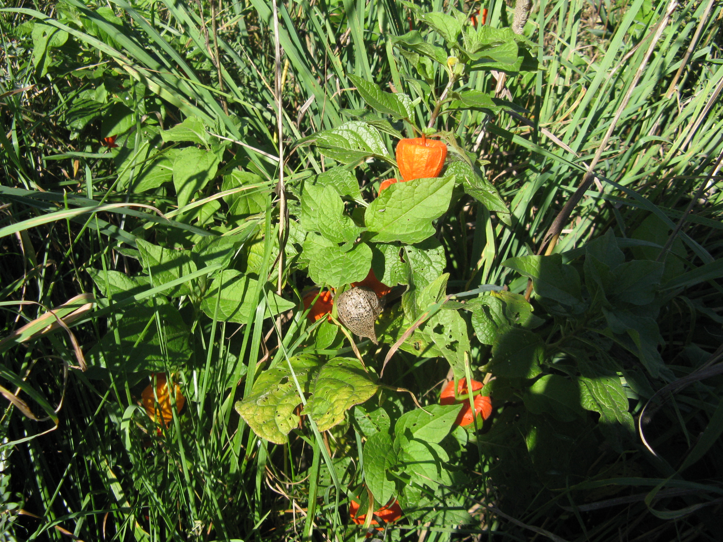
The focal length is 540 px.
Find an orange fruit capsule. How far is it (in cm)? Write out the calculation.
Location: (380, 513)
Edge pixels: (349, 515), (401, 513)
Apparent size = √((401 - 349)² + (515 - 513)²) = 52 px
Actual size ≈ 4.5 cm
Depth = focal length · actual size / apparent size = 540 · 4.5 / 52 = 46.7 cm
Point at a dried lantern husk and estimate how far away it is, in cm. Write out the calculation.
Location: (359, 311)
Edge pixels: (350, 288), (375, 344)
Apparent size = √((375 - 350)² + (344 - 288)²) = 61 px
Actual size ≈ 4.7 cm
Depth = focal length · actual size / apparent size = 540 · 4.7 / 61 = 41.6 cm
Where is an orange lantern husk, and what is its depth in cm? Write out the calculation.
Location: (464, 400)
Edge pixels: (444, 387), (489, 415)
Apparent size = √((489 - 444)² + (415 - 387)²) = 53 px
Actual size ≈ 4.8 cm
Depth = focal length · actual size / apparent size = 540 · 4.8 / 53 = 48.9 cm
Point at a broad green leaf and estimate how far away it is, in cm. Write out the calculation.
Location: (144, 339)
Edge pixels: (86, 359), (186, 326)
Apparent size = √((186 - 86)² + (359 - 326)²) = 105 px
Actual size ≈ 8.4 cm
Depth = focal length · actual size / apparent size = 540 · 8.4 / 105 = 43.2 cm
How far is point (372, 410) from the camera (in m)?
0.457
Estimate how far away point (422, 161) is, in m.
0.400
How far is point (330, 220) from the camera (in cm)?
42.0
